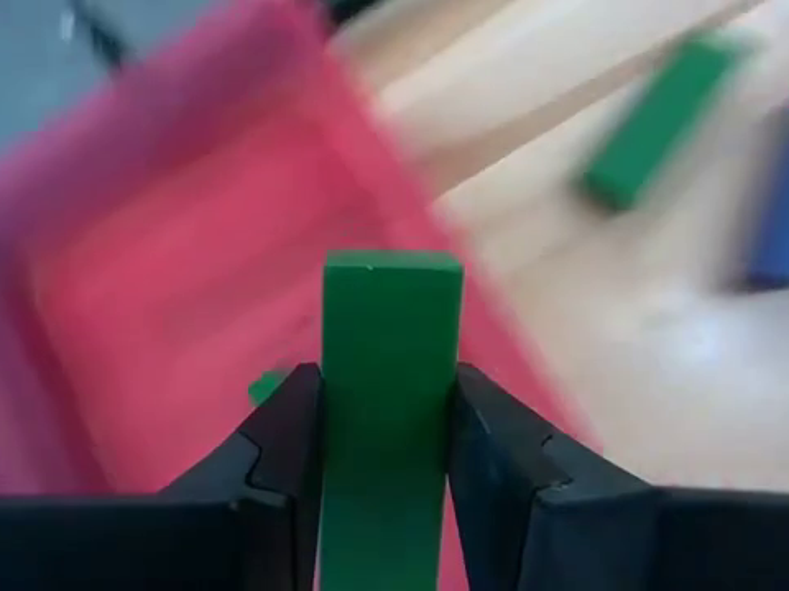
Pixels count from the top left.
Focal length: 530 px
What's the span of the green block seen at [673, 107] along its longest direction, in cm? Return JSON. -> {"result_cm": 7.5}
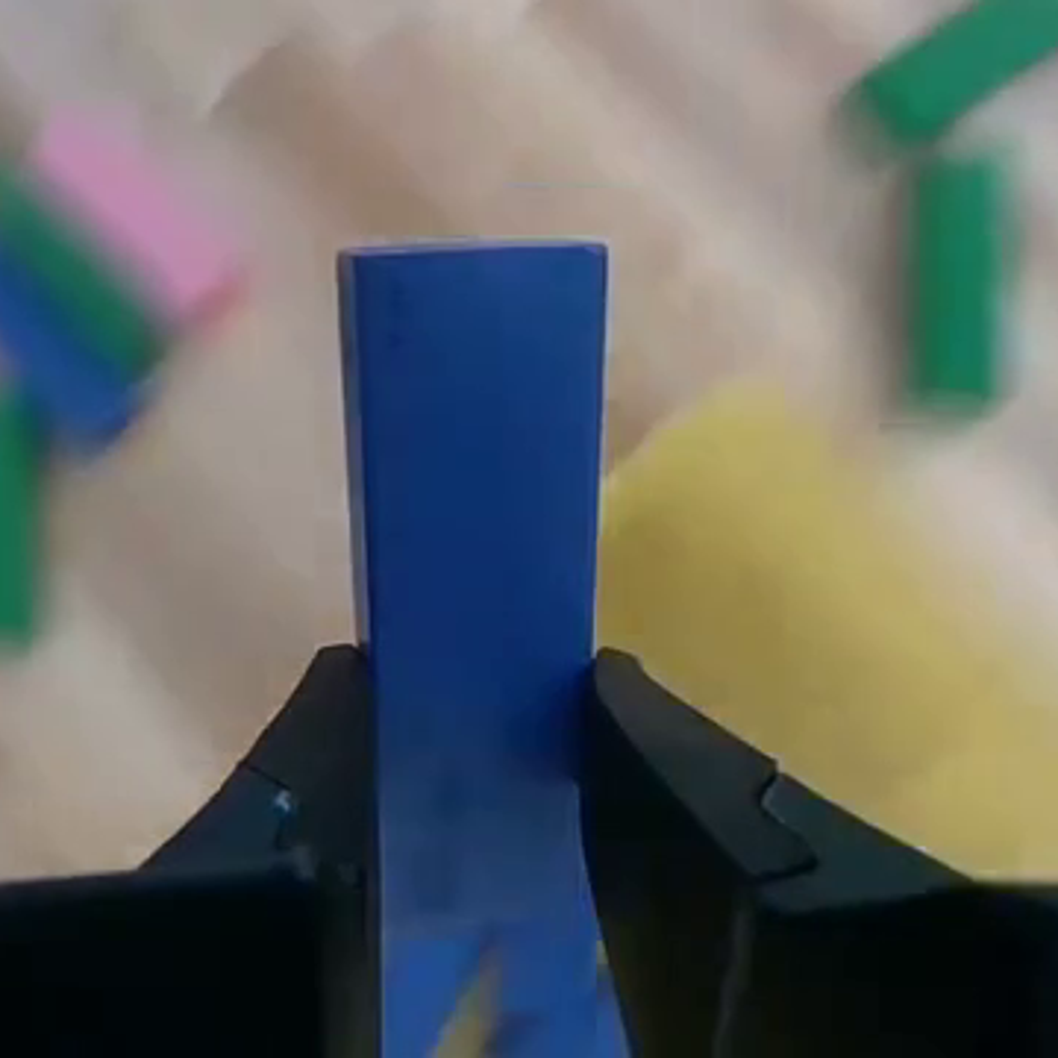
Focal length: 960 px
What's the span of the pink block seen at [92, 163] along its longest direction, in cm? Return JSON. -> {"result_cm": 7.5}
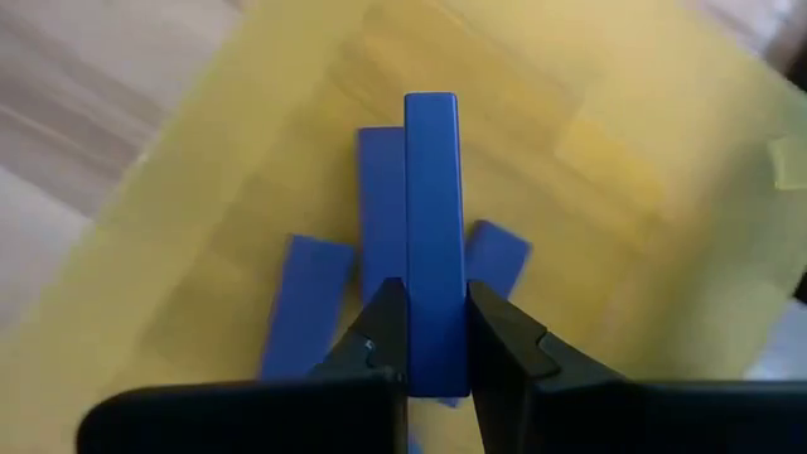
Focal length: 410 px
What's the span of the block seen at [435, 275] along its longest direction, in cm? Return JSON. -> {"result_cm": 7.6}
